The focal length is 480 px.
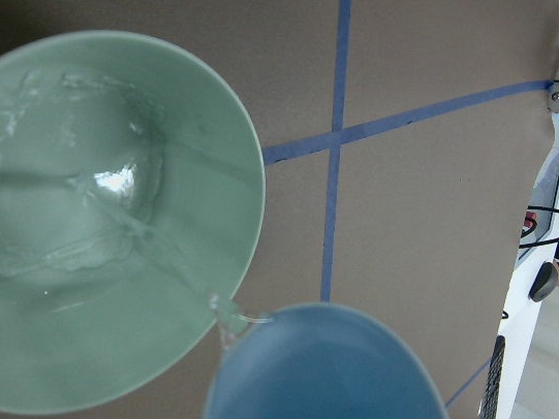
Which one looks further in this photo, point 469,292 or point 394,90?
point 469,292

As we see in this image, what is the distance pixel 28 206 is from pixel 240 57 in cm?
11.0

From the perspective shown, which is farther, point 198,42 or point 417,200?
point 417,200

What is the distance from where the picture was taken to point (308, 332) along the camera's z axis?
0.165 meters

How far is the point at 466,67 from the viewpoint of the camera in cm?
37.4

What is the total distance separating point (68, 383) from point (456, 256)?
40.2 cm

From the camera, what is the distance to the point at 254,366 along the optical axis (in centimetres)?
15.6

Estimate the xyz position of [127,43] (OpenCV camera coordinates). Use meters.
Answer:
(-0.043, -0.046, 0.132)

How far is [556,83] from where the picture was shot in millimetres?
518

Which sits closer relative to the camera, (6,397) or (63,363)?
(6,397)

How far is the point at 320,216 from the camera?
296mm

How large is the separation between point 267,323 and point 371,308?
0.763ft

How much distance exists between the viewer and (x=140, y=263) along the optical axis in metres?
0.199

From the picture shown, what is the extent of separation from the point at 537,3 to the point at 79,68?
44.1 cm

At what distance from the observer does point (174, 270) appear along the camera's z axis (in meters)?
0.198

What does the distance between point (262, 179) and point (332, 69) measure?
11.0cm

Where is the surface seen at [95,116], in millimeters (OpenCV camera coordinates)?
(-67, -34, 172)

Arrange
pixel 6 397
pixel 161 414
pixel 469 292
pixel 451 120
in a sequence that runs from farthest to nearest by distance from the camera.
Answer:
pixel 469 292 > pixel 451 120 > pixel 161 414 > pixel 6 397

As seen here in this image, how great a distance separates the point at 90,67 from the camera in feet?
0.505

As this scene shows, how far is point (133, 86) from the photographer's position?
16.7 cm

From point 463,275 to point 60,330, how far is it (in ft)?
1.415

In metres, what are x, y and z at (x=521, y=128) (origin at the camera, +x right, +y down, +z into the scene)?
(0.255, -0.086, 0.501)

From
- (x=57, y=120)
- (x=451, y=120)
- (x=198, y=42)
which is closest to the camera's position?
(x=57, y=120)
